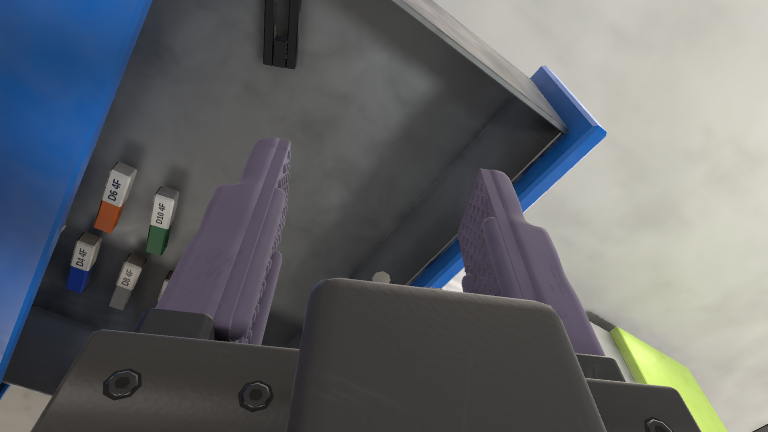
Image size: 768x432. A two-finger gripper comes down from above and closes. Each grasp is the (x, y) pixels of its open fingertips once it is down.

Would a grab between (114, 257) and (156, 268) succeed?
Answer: Yes

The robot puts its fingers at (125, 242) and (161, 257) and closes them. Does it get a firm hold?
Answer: No

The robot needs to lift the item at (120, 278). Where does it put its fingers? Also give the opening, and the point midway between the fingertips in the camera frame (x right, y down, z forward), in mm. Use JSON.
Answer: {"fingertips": [[111, 272], [146, 285]], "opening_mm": 43, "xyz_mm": [-331, 82, 610]}

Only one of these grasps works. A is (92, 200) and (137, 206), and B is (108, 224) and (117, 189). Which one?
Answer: A

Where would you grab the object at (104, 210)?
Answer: [[97, 187], [137, 203]]

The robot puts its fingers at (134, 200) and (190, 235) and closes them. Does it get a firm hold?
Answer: Yes

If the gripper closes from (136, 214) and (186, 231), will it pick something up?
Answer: Yes

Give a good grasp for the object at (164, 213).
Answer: [[144, 212], [182, 224]]

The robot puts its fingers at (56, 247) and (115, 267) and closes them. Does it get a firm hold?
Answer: Yes

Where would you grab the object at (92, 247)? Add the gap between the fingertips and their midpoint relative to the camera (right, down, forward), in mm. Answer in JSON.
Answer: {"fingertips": [[66, 253], [104, 266]], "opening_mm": 44, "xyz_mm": [-374, 55, 590]}

